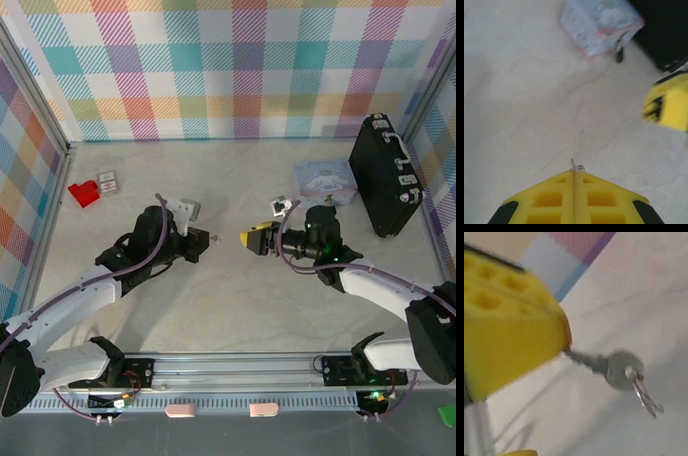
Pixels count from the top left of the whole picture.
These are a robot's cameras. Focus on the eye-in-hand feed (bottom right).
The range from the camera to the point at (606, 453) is 40.8cm.
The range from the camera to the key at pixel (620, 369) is 16.4cm.
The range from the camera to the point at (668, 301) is 45.3cm.
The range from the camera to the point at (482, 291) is 16.5cm.
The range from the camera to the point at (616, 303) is 54.1cm.
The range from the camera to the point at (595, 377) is 48.8cm.
